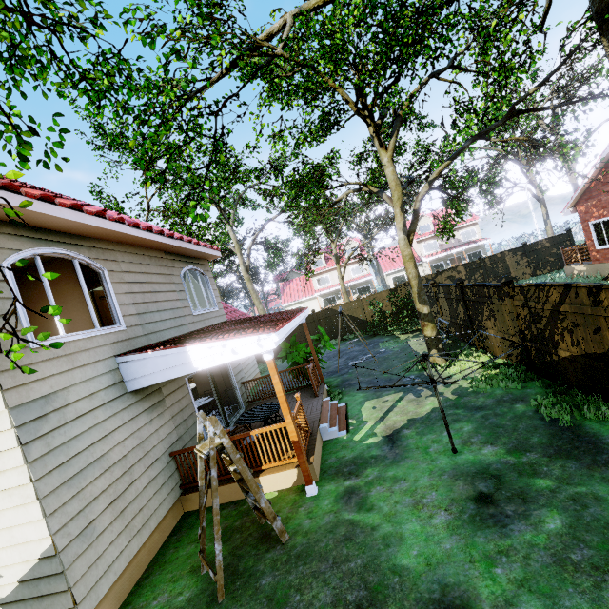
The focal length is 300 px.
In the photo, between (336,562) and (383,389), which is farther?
(383,389)

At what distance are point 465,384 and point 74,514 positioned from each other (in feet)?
28.3

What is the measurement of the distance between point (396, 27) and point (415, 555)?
1027cm

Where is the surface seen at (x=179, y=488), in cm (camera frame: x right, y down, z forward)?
(-268, 395, 653)

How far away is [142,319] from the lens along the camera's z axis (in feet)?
23.1

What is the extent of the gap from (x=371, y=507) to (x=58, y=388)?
5.27m

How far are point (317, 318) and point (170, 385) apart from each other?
1377 centimetres

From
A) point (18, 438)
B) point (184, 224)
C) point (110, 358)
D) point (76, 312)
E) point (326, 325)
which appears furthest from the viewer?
point (326, 325)

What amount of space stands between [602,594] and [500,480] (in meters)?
1.76

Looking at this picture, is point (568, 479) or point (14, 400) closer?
point (14, 400)

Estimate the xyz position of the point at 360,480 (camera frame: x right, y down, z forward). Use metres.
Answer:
(1.05, 3.30, 5.73)

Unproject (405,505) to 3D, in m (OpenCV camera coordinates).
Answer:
(1.59, 3.16, 4.78)

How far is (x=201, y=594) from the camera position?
4.35 metres

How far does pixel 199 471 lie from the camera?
480 cm

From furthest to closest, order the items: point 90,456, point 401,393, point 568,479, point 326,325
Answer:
point 326,325
point 401,393
point 90,456
point 568,479

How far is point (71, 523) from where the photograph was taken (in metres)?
4.27

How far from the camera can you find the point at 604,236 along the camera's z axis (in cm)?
1431

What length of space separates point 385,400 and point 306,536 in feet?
15.7

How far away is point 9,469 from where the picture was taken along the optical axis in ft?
13.1

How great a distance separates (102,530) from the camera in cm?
464

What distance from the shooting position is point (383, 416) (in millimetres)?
7941

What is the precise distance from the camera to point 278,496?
6016mm

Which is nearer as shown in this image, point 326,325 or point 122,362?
point 122,362
